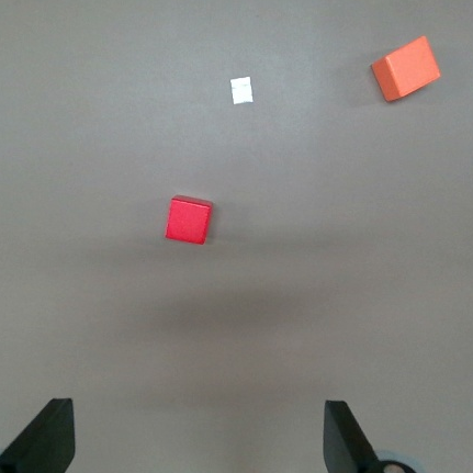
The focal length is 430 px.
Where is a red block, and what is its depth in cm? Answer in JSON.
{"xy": [188, 217], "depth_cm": 51.1}
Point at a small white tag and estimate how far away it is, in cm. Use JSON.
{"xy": [241, 93], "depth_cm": 52.3}
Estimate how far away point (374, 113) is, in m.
0.528
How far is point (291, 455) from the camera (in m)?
0.642
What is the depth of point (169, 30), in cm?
50.7
